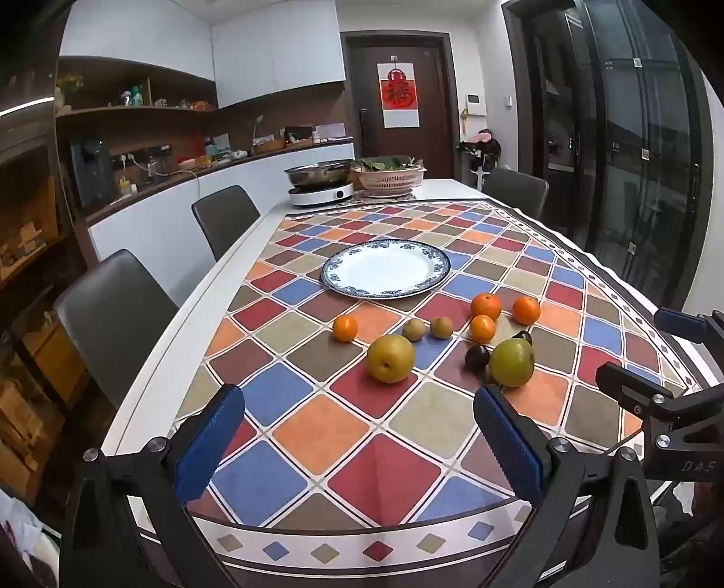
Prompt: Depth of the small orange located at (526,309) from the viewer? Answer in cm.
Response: Depth: 30.6 cm.

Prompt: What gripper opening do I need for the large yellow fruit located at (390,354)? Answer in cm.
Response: I'd put it at 4.6 cm.

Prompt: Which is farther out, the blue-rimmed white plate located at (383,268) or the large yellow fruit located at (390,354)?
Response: It would be the blue-rimmed white plate.

